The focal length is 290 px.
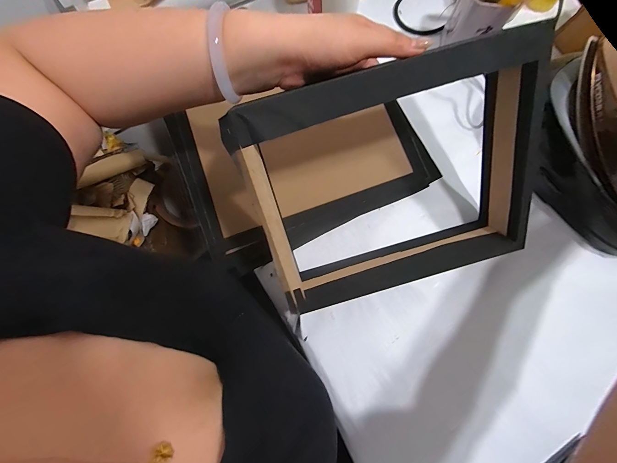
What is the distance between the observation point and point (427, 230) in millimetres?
437

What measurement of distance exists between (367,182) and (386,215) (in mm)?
59

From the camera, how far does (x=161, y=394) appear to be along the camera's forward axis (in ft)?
0.636

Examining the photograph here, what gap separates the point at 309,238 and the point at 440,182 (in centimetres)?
22.1

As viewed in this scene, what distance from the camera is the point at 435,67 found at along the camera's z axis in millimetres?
261

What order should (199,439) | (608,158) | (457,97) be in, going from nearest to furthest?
(199,439)
(608,158)
(457,97)

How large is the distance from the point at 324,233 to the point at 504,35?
11.71 inches

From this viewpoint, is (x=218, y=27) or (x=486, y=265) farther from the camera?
(x=486, y=265)

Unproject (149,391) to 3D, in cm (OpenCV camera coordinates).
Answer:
(-10.4, 10.4, 18.9)

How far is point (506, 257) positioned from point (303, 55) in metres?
0.387

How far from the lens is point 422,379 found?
401 mm

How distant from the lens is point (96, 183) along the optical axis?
0.787m

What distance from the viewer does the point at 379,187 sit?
443 millimetres

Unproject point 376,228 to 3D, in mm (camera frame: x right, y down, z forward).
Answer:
(103, -4, 440)

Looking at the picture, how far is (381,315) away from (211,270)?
0.851 ft

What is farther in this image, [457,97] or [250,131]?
[457,97]

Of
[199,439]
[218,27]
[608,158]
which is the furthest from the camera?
[608,158]

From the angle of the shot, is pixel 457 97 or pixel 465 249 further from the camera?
pixel 457 97

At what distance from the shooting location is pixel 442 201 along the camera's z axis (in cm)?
44.5

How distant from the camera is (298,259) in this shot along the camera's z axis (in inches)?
17.20

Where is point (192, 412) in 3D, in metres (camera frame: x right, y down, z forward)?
(-0.080, 0.125, 0.200)

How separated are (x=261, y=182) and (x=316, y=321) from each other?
0.768 feet

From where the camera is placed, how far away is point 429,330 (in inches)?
16.18
